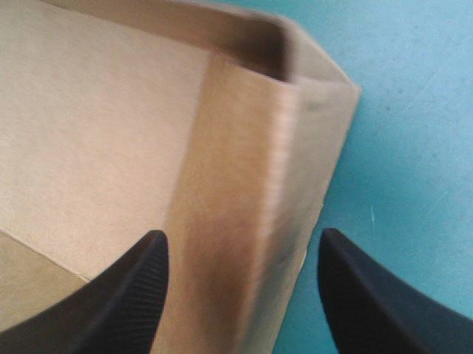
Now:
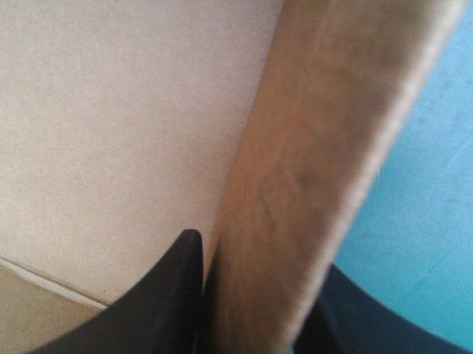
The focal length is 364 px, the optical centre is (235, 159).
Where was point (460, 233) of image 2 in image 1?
[435, 271]
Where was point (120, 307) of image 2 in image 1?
on the gripper
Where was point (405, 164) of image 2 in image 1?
[385, 214]
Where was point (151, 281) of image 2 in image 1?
on the gripper
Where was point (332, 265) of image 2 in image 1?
on the gripper
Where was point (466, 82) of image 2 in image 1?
[423, 153]
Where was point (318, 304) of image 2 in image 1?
on the gripper
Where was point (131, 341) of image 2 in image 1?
on the gripper
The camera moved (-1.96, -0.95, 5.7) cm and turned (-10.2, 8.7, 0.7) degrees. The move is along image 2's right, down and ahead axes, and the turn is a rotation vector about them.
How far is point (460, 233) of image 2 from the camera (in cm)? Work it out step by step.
Match in image 1: (435, 271)
Lens distortion: small
Corrected for the turn = (435, 271) rotated by (10.2, -8.7, -0.7) degrees = (363, 196)
Disparity in x = 363 - 460 = -97 px
Pixels from centre = 363 - 235 = 128 px
Depth = (focal length · move right - pixels from centre · move ahead) / disparity = (364 · (-1.96) - 128 · 5.7) / (-97) = (-713.44 - 729.6) / (-97) = -1443.04 / (-97) = 14.9 cm
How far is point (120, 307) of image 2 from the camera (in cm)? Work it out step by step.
Match in image 1: it moves with the camera, so can't triangulate
Depth by eye ≈ 7.6 cm
